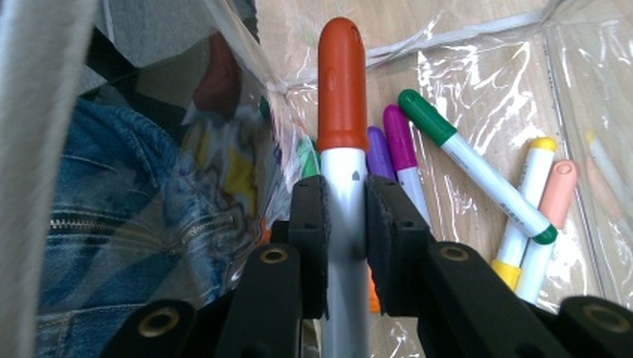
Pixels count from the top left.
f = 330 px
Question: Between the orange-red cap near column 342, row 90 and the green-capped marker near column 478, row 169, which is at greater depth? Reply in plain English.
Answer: In this photo, of the orange-red cap near column 342, row 90 and the green-capped marker near column 478, row 169, the more distant one is the green-capped marker.

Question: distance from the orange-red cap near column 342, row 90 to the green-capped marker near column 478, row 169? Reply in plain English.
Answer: The direct distance between the orange-red cap near column 342, row 90 and the green-capped marker near column 478, row 169 works out to 0.141 m.

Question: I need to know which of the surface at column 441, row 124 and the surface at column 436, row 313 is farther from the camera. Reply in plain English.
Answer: Of the surface at column 441, row 124 and the surface at column 436, row 313, the one with the larger depth is the surface at column 441, row 124.

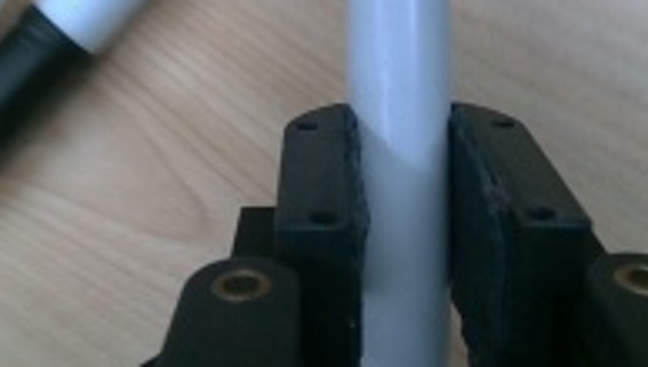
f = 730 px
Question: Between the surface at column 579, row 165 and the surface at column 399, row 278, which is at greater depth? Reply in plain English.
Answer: In this photo, of the surface at column 579, row 165 and the surface at column 399, row 278, the more distant one is the surface at column 579, row 165.

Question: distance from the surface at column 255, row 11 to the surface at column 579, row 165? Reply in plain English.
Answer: The direct distance between the surface at column 255, row 11 and the surface at column 579, row 165 works out to 0.070 m.

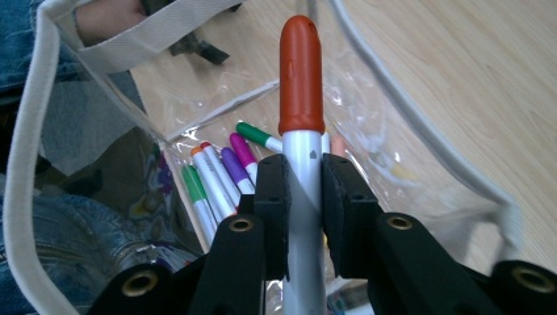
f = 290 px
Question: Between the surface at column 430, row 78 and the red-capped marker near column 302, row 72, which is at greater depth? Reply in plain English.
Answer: In this photo, of the surface at column 430, row 78 and the red-capped marker near column 302, row 72, the more distant one is the surface at column 430, row 78.

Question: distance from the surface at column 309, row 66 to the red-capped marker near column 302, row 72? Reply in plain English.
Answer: The direct distance between the surface at column 309, row 66 and the red-capped marker near column 302, row 72 works out to 0.004 m.

